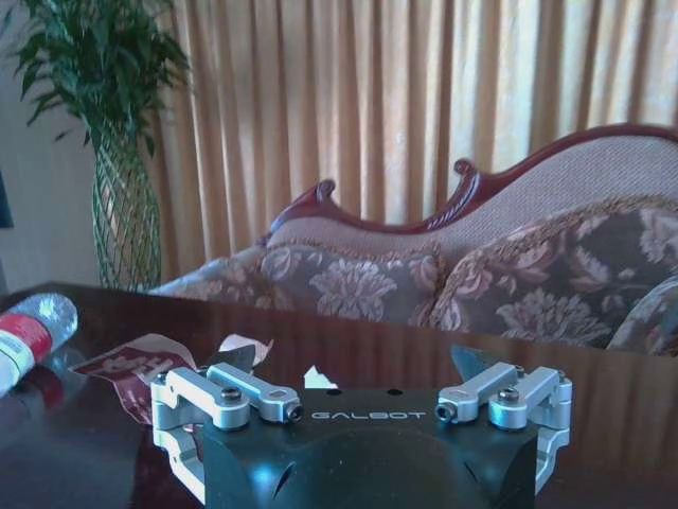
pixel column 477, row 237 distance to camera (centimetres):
154.9
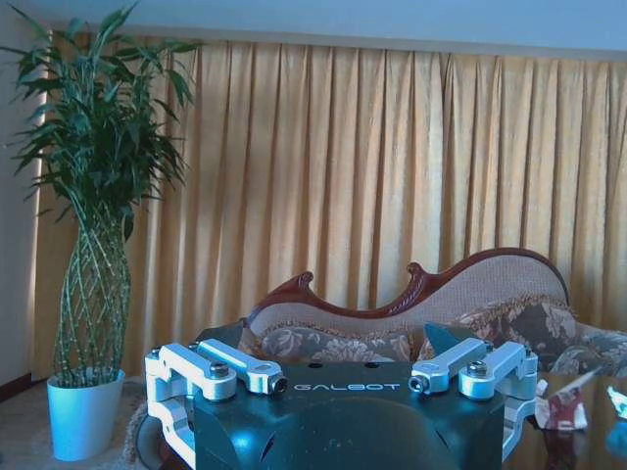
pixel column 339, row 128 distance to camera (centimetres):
255.5
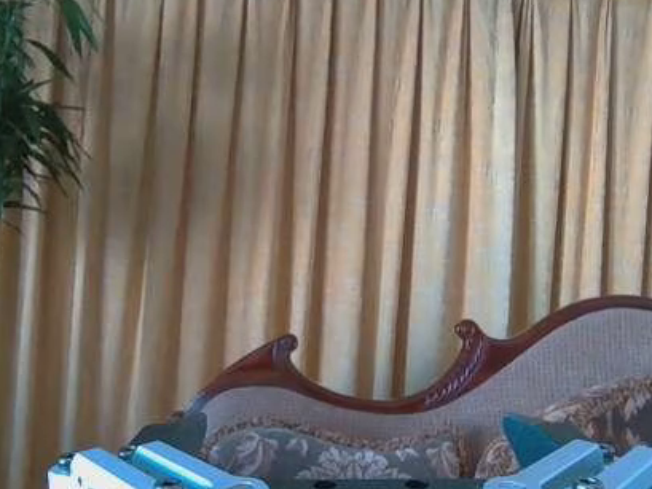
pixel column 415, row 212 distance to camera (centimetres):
250.3
